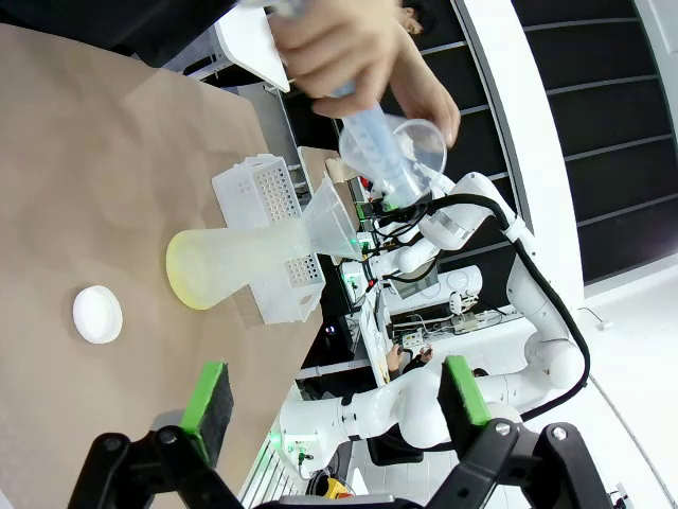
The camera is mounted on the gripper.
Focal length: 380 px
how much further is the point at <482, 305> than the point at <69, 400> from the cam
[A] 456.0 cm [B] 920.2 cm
A
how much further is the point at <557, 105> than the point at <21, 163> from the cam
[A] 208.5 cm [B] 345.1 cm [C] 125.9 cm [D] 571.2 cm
B
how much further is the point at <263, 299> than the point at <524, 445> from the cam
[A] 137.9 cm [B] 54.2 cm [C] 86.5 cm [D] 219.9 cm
B
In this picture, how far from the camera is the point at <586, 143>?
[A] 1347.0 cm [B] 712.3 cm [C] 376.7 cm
C
